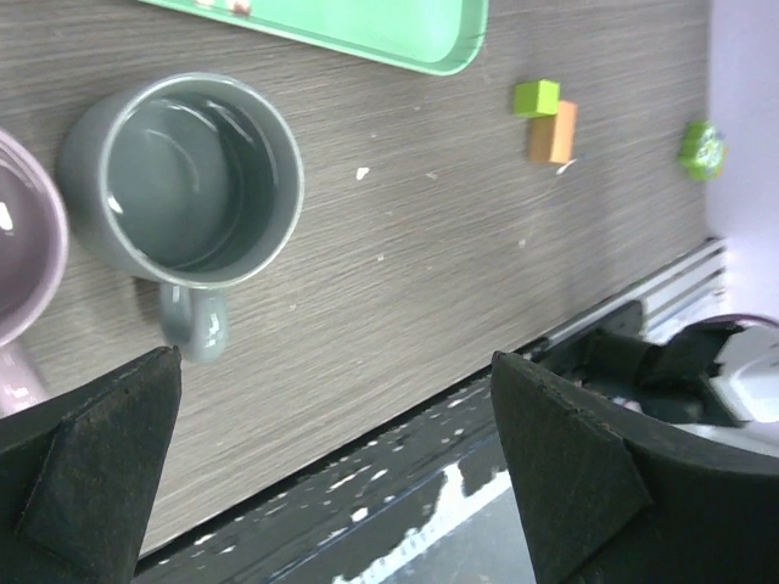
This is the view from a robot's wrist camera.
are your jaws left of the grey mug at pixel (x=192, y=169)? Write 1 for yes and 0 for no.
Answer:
0
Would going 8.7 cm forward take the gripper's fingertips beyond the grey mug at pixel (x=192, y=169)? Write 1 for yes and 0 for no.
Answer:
0
